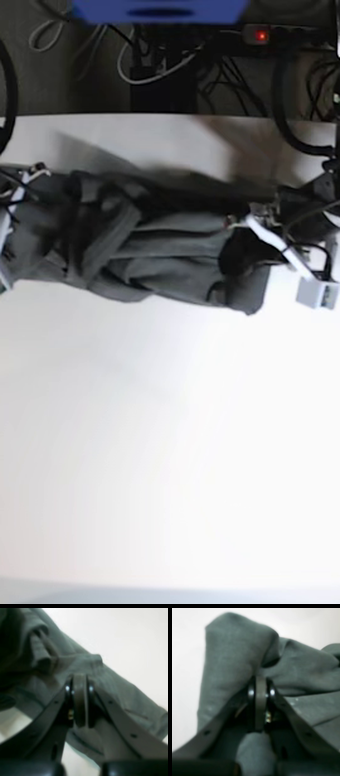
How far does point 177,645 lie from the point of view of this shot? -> Close to 0.11 meters.
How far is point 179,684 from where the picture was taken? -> 0.11 meters, roughly.
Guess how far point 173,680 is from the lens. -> That's 0.11 meters.
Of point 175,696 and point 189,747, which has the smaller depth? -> Point 189,747 is in front.
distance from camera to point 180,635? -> That's 0.11 meters.
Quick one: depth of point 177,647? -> 0.11 meters.
